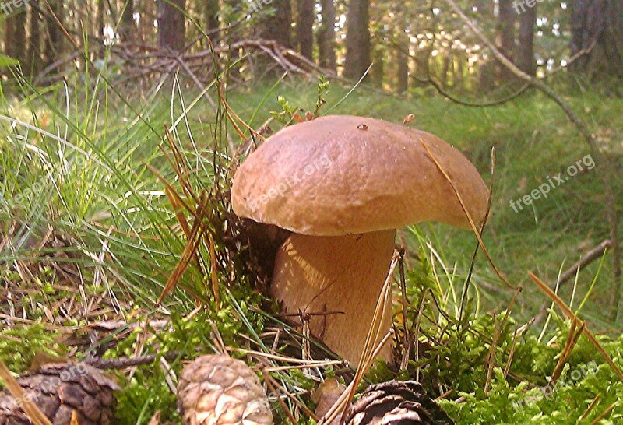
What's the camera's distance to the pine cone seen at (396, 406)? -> Maybe 27.7 cm.
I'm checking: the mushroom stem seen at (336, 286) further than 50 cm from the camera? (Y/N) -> N
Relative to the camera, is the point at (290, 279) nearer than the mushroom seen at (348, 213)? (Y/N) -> N
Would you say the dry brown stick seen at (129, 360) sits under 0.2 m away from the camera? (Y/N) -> N
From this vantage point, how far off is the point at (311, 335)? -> That's 35.2 cm.
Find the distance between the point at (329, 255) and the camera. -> About 35.2 cm.
